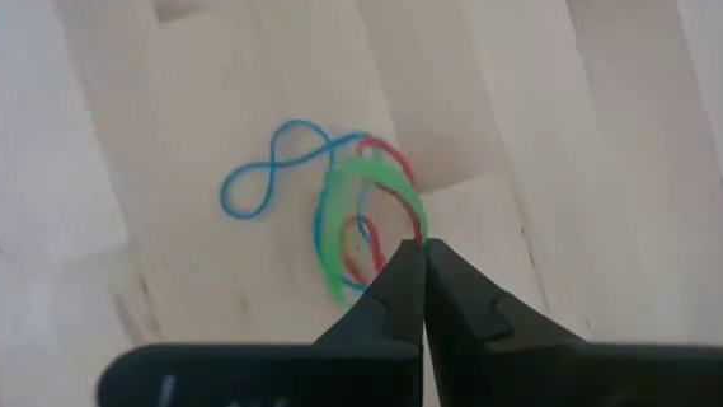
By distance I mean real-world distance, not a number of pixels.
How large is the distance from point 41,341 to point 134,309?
0.052m

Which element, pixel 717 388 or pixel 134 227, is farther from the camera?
pixel 134 227

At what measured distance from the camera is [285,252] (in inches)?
8.01

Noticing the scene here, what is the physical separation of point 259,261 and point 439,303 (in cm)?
14.2

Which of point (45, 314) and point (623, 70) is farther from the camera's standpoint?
point (45, 314)

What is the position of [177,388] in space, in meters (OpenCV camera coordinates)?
(-0.015, 0.015, 0.035)

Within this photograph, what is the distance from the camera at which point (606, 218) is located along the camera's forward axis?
0.638 feet

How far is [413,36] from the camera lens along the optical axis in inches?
7.61

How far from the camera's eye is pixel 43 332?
0.699 ft

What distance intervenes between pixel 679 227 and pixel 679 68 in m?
0.075

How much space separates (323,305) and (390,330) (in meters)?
0.147

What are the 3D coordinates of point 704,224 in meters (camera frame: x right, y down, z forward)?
(0.164, 0.010, 0.192)

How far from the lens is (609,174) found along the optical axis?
0.633 ft

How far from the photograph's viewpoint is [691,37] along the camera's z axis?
0.612 ft

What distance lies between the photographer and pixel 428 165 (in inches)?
7.76

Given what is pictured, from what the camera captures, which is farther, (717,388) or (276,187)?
(276,187)

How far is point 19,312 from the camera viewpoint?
213 mm
